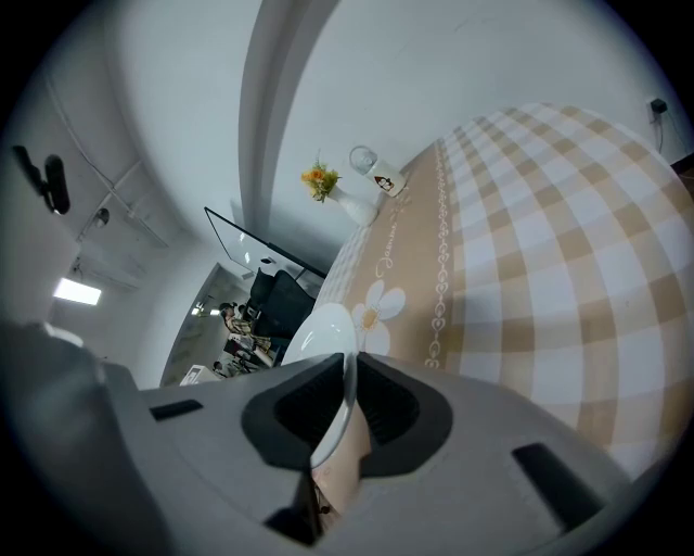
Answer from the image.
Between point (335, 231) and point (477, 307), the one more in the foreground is point (477, 307).
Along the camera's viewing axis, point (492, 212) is 16.6 cm out.
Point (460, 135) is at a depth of 31.7 cm.
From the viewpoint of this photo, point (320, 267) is 174.1 cm away.
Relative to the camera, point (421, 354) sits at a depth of 17.4 cm.
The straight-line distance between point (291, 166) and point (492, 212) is 96.8 cm.
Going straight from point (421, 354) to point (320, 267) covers 162.2 cm.
